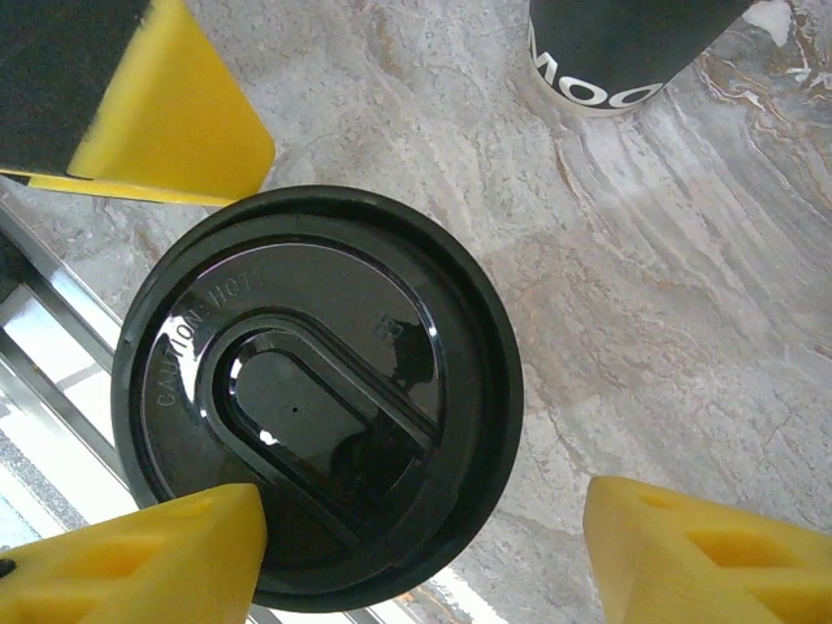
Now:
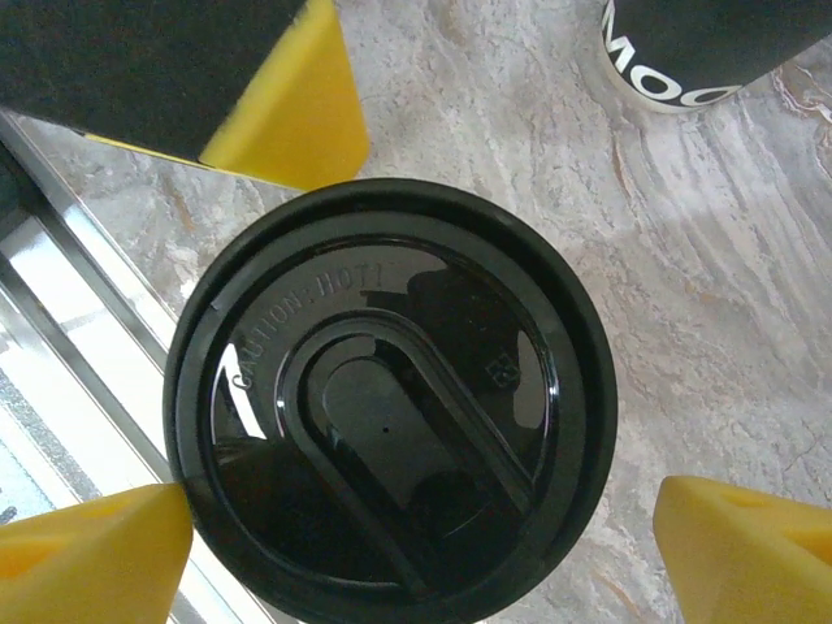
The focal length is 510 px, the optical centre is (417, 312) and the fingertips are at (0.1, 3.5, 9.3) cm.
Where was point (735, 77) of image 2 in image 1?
[653, 76]
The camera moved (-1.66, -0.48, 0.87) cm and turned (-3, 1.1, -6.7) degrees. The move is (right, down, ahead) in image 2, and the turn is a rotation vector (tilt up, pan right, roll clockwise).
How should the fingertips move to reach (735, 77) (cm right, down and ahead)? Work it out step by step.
Same point in image 1: (653, 76)
Lens distortion: small
With the camera's turn undone = (653, 76) rotated by (3, -1.1, 6.7) degrees = (675, 75)
Parallax in x = 675 - 735 = -60 px
Pixels from centre = 675 - 417 = 258 px
Depth = (focal length · move right - pixels from centre · move ahead) / parallax = (510 · (-1.66) - 258 · 0.87) / (-60) = (-846.6 - 224.46) / (-60) = -1071.06 / (-60) = 17.9 cm
Right of the camera = (x - centre x) · depth / focal length = (735 - 417) · 17.9 / 510 = 11.2 cm
Down from the camera = (y - centre y) · depth / focal length = (77 - 312) · 17.9 / 510 = -8.2 cm
From the fingertips = (right, down, depth) - fingertips = (11.2, -8.2, 17.9) - (0.1, 3.5, 9.3) = (11.1, -11.7, 8.6) cm
Would closing now pinch that exact spot? no
